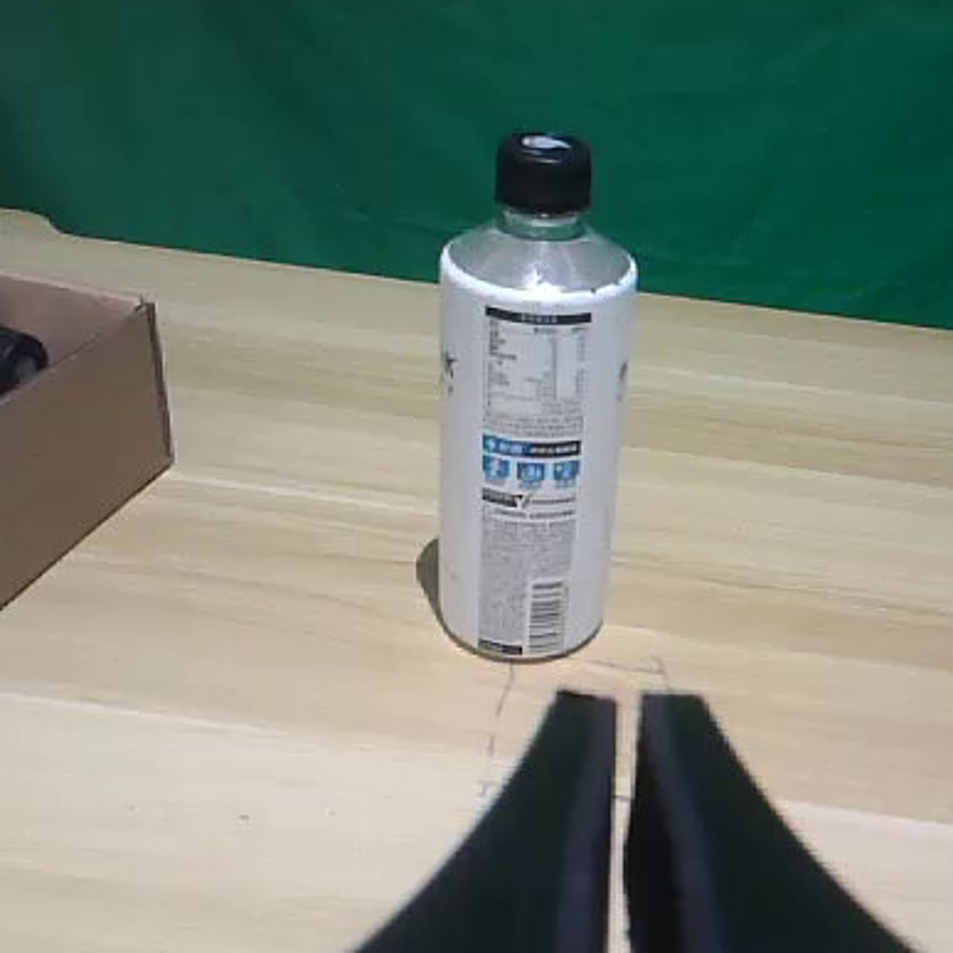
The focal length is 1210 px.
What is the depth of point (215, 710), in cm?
42.5
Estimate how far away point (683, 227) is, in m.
0.996
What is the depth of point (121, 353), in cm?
49.3
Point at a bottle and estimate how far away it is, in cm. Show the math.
Pixel: (535, 437)
Edges: (526, 661), (542, 135)
Apparent span = √((542 - 526)² + (661 - 135)²) = 526 px
Physical span ≈ 19.0 cm
Depth = focal length · physical span / apparent span = 1210 · 19.0 / 526 = 43.7 cm
